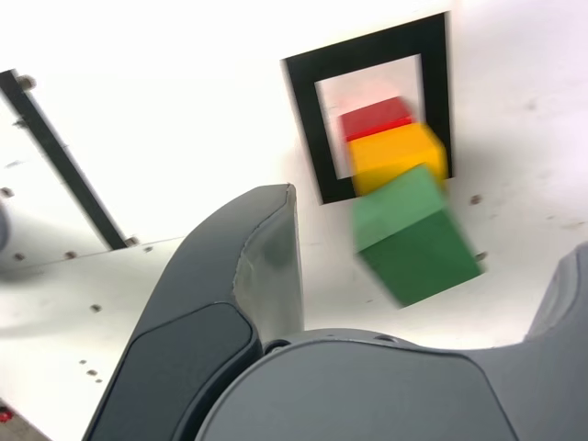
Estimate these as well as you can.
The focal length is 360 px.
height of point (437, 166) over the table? 82 mm
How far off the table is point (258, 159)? 0 mm
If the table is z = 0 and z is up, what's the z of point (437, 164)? 82 mm
